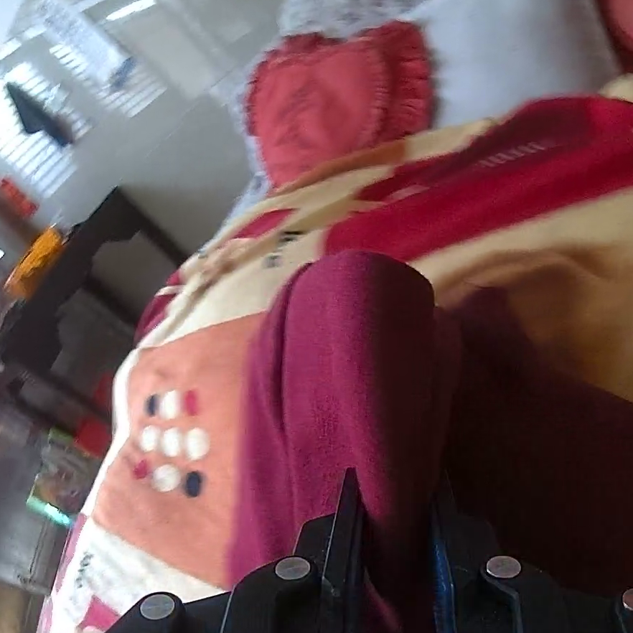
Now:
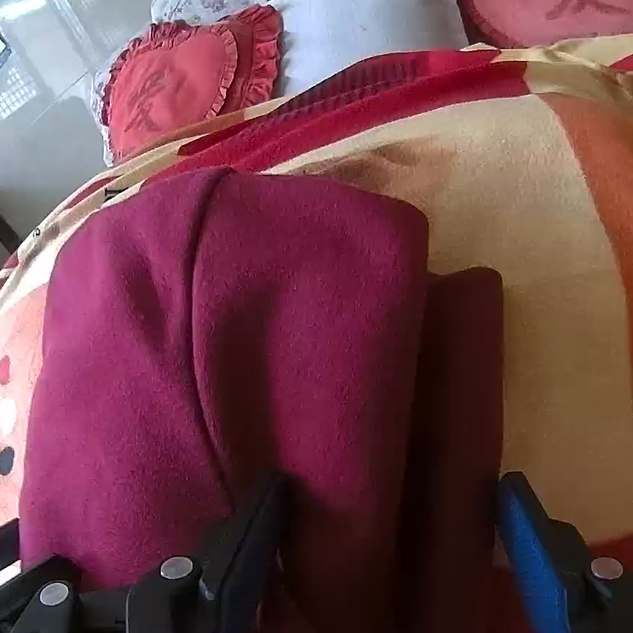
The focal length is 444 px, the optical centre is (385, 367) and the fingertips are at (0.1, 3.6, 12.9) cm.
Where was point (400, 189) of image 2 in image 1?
[593, 307]
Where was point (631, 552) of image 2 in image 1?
out of view
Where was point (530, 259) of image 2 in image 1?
out of view
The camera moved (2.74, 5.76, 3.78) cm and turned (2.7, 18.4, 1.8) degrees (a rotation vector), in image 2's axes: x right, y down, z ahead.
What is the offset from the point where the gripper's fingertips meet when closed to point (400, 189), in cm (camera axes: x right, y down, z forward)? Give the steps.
Match in image 1: (593, 307)
Lens distortion: noticeable, but triangulation still works here
Corrected for the turn = (593, 307) rotated by (-2.7, -18.4, -1.8) degrees = (435, 329)
Parallax in y = 329 − 189 = 140 px
Pixels from centre = 329 − 367 = -38 px
Depth = (focal length × move down − pixels from centre × move ahead) ÷ parallax = (444 × 5.76 − (-38) × 3.78) ÷ 140 = (2557.44 − (-143.64)) ÷ 140 = 2701.08 ÷ 140 = 19.3 cm
Right of the camera ≈ 0.7 cm
Down from the camera ≈ -8.2 cm
From the fingertips = (right, down, depth) − fingertips = (0.7, -8.2, 19.3) − (0.1, 3.6, 12.9) = (0.6, -11.8, 6.4) cm
Would closing now pinch that exact spot? no
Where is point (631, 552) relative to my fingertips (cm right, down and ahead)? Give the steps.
Match in image 1: out of view, so can't triangulate
Estimated depth ≈ 11.9 cm
Right of the camera ≈ 8.0 cm
Down from the camera ≈ 6.0 cm
From the fingertips = (right, down, depth) − fingertips = (8.0, 6.0, 11.9) − (0.1, 3.6, 12.9) = (7.9, 2.4, -1.0) cm
Would closing now pinch that exact spot? no
